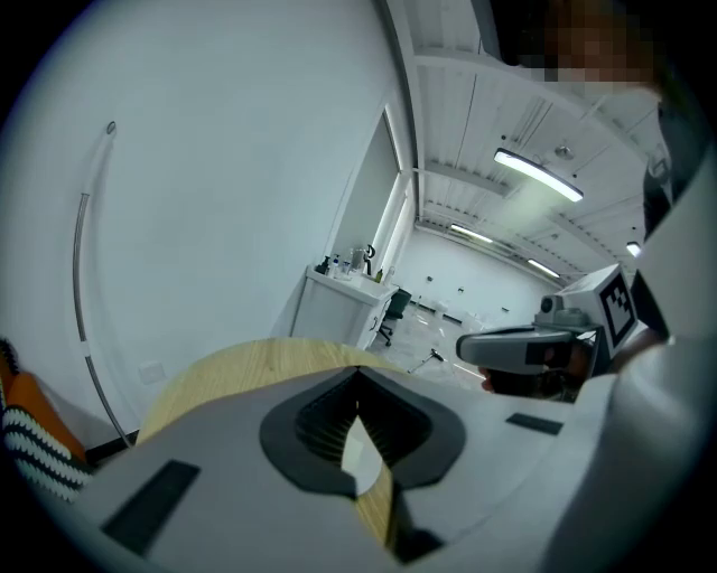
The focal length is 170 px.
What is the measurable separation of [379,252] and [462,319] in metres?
3.386

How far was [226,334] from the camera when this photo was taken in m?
0.616

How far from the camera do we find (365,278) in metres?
1.767

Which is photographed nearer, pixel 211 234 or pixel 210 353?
pixel 211 234

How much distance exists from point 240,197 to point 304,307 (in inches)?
28.76

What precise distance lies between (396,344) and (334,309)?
1.610 metres

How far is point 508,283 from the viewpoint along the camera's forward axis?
3.886 meters

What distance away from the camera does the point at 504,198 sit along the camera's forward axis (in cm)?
200.6

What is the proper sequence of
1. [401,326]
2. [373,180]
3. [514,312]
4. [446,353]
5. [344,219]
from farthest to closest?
[514,312]
[401,326]
[446,353]
[373,180]
[344,219]

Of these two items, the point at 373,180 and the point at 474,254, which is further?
the point at 474,254

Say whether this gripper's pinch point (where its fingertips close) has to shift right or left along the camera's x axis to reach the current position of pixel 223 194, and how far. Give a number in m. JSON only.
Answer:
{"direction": "left", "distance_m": 0.464}

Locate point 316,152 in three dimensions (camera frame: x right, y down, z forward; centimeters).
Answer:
(-22.3, -66.6, 70.0)

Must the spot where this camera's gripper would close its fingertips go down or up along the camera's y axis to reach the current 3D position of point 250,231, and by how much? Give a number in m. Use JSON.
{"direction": "up", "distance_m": 0.269}

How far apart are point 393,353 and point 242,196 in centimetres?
214.3

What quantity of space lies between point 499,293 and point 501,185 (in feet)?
10.527

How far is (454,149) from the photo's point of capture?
5.742 feet

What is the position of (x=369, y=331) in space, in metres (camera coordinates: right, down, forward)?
(0.059, 0.340, 1.197)

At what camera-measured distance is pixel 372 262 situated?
262.0 centimetres

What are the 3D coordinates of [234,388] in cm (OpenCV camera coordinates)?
(-21.8, 18.0, 22.3)

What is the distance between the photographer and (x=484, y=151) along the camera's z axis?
153.0 centimetres

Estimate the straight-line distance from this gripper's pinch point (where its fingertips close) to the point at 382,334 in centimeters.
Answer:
229.7

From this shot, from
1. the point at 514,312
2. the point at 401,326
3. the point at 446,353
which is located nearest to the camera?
the point at 446,353

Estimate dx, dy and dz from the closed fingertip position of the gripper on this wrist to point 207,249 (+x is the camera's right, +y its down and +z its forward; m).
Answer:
(-0.528, -0.177, 0.338)

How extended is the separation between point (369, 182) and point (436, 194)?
234.9cm

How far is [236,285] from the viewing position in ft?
1.995

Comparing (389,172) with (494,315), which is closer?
(389,172)

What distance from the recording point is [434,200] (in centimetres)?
351.0
